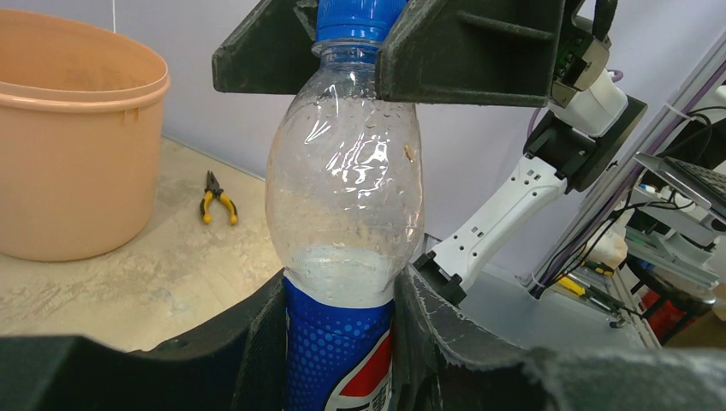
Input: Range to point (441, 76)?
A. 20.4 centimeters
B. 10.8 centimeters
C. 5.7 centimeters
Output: B
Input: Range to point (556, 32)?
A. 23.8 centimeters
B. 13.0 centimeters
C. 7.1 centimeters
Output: B
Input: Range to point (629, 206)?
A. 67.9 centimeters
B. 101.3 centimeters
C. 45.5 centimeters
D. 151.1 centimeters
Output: A
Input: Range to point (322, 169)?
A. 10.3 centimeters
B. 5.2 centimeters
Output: A
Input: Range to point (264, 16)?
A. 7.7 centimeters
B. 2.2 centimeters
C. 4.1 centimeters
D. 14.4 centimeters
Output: D
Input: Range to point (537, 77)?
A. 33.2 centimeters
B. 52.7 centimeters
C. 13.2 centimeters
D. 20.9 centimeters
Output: C
